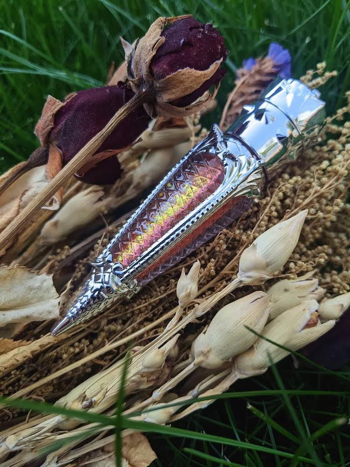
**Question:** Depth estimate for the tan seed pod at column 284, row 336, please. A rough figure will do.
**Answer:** Close to 0.19 metres.

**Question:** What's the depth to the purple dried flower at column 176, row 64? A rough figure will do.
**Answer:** The purple dried flower at column 176, row 64 sits about 0.18 metres away.

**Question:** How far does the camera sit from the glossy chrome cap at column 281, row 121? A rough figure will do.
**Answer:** 0.20 metres, roughly.

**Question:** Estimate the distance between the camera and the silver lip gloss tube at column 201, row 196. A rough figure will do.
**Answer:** The depth is 0.20 metres.

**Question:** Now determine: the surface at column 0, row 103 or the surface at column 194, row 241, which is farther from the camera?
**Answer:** the surface at column 0, row 103

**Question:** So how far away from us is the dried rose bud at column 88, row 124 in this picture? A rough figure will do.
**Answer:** Roughly 0.19 metres.

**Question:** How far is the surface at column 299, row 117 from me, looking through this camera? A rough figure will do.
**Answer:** Maybe 0.20 metres.

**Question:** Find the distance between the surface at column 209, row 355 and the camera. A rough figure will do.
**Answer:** Roughly 0.19 metres from the viewpoint.

